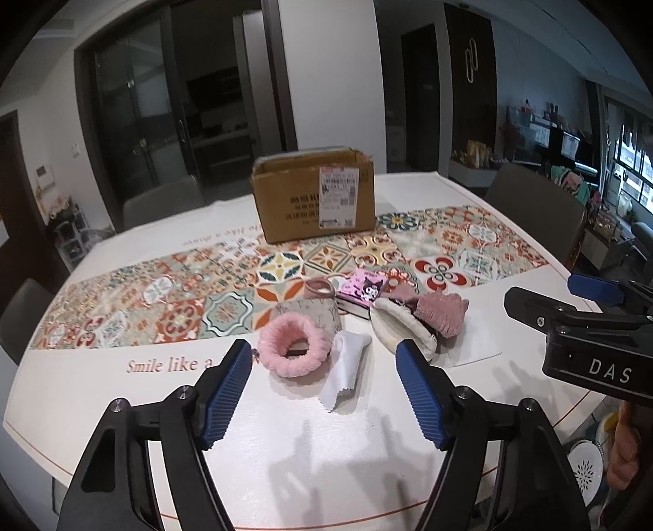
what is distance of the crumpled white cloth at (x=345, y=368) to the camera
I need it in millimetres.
around 242 mm
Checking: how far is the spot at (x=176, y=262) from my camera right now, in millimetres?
around 513 mm
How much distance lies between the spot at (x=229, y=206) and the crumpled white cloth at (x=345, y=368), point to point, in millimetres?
around 663 mm
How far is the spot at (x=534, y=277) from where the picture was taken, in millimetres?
around 354 mm
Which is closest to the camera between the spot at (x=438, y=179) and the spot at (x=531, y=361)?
the spot at (x=531, y=361)
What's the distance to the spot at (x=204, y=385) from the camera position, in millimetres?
around 81 mm
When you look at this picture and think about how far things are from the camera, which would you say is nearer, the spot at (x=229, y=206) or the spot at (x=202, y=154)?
the spot at (x=229, y=206)
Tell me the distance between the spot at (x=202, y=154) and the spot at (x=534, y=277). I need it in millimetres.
around 3680 mm
